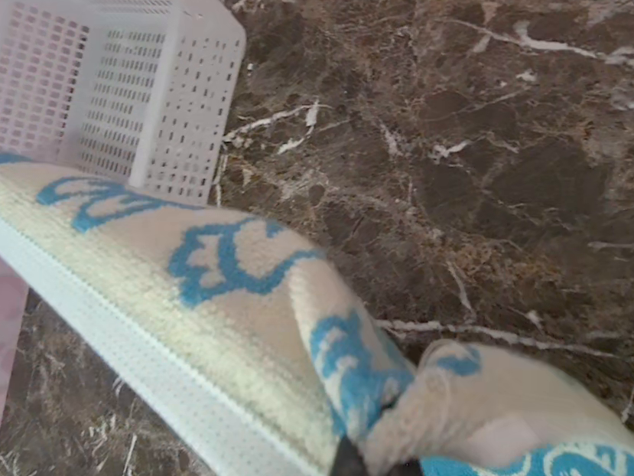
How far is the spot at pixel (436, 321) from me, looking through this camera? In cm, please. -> It's roughly 35.2 cm from the lens.
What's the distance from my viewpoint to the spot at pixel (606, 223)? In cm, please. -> Close to 28.5 cm.
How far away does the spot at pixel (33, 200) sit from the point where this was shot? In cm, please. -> Roughly 17.8 cm.
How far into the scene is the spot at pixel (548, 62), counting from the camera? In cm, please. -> 30.8 cm or so.
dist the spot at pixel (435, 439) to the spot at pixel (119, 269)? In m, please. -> Somewhere around 0.097 m.
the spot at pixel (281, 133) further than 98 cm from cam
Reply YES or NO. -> NO.
